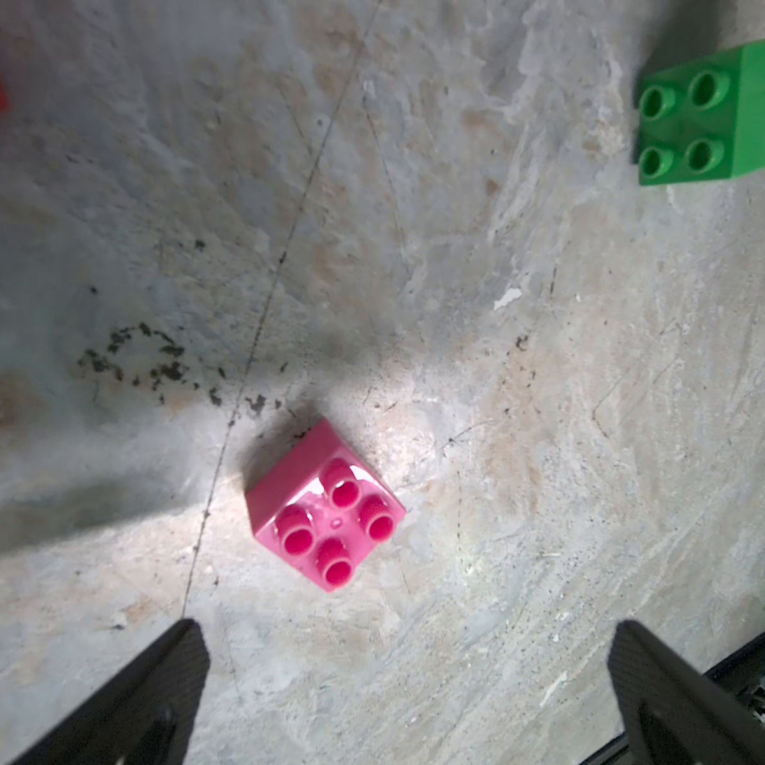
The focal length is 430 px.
The lateral shift required before the jaws line up with the pink brick located at [323, 508] is 0.023 m to the left.
The along-axis distance from the fingertips to the pink brick located at [323, 508] works out to 0.028 m.
The green brick located at [727, 109] lies to the gripper's right.
On the wrist cam picture, the pink brick located at [323, 508] is away from where the fingers aim, vertically, by 0.009 m up.
